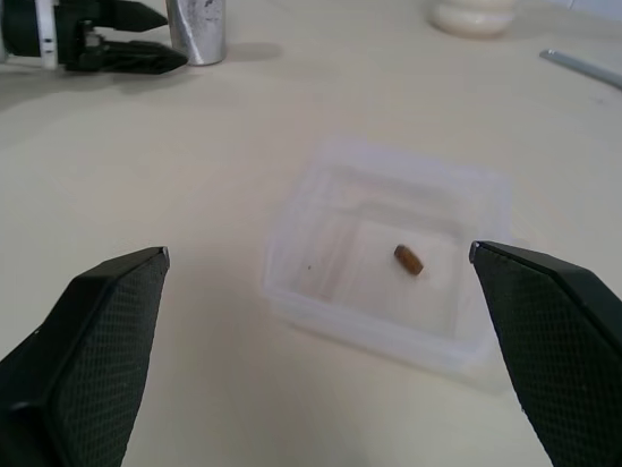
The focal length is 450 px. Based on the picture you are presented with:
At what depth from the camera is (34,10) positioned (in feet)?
1.039

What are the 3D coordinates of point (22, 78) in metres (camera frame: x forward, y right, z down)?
(0.375, -0.256, -0.137)

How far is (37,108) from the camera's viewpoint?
0.342 m

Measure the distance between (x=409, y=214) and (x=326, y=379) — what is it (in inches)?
4.95

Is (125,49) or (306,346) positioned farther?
(125,49)

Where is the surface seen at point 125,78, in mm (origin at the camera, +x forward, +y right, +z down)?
(389, -168, -140)

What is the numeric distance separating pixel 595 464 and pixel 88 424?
0.072 metres

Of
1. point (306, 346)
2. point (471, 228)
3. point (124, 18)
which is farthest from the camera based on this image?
point (124, 18)

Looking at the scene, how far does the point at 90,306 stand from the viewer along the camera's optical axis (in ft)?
0.218

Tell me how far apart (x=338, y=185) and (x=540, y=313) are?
8.93 inches

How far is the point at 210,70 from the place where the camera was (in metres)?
0.416

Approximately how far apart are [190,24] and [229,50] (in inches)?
2.62

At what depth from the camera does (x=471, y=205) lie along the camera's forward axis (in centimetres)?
29.8

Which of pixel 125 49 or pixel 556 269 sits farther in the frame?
pixel 125 49

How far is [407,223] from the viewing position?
10.89 inches

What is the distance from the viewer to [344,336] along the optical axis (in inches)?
8.44

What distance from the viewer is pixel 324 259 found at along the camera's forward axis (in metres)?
0.251

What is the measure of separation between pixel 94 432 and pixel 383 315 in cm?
17.7

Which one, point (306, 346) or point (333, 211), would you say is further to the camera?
point (333, 211)

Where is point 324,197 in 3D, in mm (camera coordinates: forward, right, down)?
(290, 8, -24)

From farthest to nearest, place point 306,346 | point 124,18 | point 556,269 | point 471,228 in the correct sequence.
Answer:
1. point 124,18
2. point 471,228
3. point 306,346
4. point 556,269

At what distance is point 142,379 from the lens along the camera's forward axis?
3.32 inches

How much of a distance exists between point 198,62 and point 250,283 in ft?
0.920
